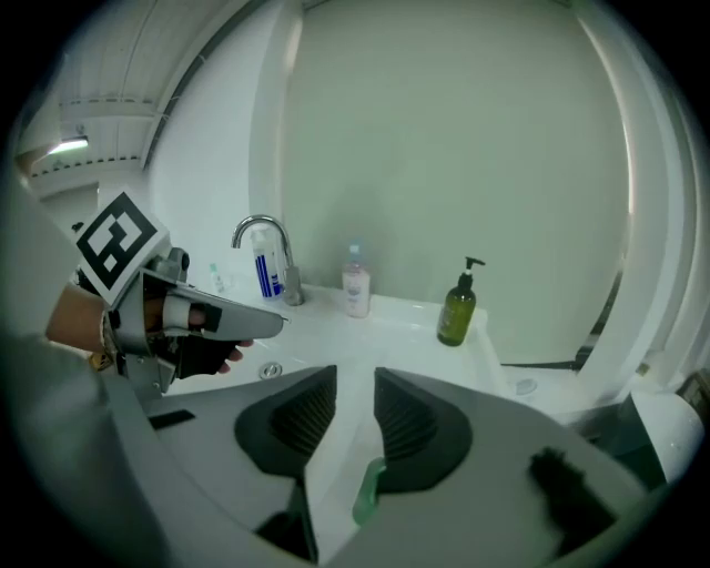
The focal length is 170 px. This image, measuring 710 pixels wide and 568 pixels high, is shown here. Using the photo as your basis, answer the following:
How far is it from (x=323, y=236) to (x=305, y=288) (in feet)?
0.847

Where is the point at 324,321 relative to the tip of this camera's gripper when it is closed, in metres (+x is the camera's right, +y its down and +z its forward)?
(-0.073, 0.039, 0.303)

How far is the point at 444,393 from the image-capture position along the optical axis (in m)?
0.067

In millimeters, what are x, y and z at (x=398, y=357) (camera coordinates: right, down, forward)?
(83, 143, 307)

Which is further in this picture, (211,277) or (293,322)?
(211,277)

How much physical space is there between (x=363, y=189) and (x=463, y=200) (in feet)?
1.103

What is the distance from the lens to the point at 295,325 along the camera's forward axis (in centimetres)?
43.2

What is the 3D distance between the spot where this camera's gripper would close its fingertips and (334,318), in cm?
31.3

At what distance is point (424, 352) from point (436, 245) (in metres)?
0.367

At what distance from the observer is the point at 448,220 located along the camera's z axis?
0.483 meters

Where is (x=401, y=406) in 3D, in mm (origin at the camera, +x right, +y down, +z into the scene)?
(24, 65, 76)

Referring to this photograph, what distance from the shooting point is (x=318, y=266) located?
716 millimetres

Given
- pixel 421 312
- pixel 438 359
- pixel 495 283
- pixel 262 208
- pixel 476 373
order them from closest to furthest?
pixel 476 373, pixel 438 359, pixel 421 312, pixel 495 283, pixel 262 208

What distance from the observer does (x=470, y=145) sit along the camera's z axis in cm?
37.0

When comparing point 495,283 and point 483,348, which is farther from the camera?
point 495,283

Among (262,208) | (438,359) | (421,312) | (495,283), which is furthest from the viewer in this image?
(262,208)

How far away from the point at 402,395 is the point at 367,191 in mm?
602

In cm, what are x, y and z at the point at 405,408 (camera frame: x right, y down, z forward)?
(2.5, 6.4, 7.2)

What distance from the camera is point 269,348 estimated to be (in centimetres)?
47.5

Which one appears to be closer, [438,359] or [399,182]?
[438,359]

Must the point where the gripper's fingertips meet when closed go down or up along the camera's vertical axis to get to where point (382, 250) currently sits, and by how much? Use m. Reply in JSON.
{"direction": "up", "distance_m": 0.180}

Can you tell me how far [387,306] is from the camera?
0.417 metres

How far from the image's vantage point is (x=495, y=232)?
43.9cm

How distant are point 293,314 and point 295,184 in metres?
0.543

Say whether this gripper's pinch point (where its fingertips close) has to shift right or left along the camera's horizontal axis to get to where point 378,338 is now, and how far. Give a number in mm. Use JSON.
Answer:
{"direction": "right", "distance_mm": 57}

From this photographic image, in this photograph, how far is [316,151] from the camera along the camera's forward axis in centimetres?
54.1

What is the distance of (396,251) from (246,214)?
0.585 meters
